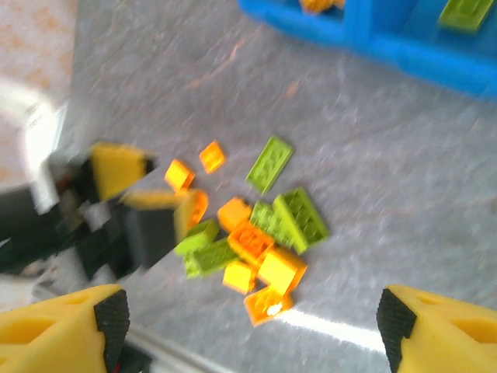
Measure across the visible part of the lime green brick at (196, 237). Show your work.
Real span: about 6.8 cm
Edge pixels: (175, 250), (218, 226)
Apparent span = sqrt((218 - 175)^2 + (250 - 226)^2) = 49 px
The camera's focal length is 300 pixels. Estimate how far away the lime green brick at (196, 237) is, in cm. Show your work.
Distance from the camera = focal length * real span / apparent span = 300 * 6.8 / 49 = 41.6 cm
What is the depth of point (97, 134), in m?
0.595
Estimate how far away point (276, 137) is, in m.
0.376
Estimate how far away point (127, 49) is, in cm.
55.7
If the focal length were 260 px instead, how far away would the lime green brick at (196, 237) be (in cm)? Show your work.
Distance from the camera = focal length * real span / apparent span = 260 * 6.8 / 49 = 36.1 cm
